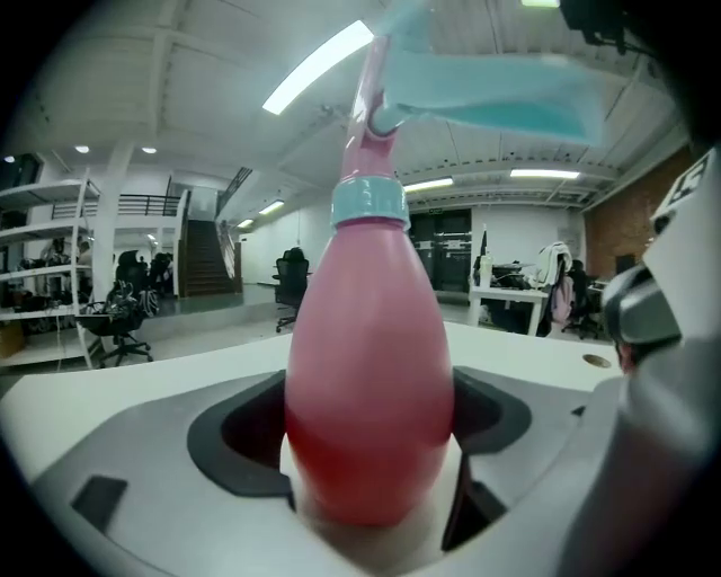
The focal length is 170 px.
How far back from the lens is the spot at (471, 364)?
About 237mm
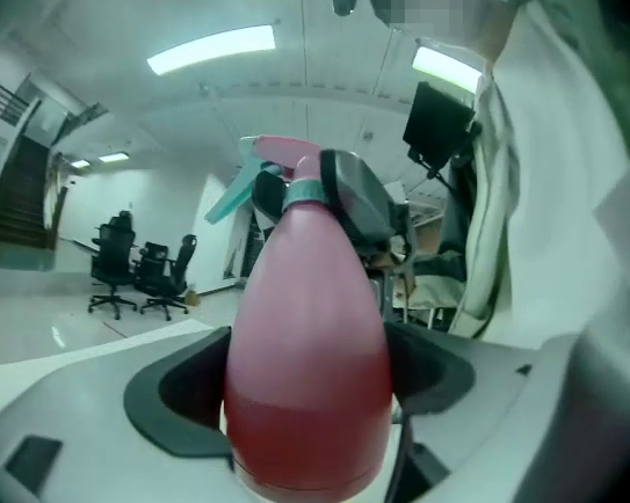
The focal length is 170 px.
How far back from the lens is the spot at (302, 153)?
About 108mm
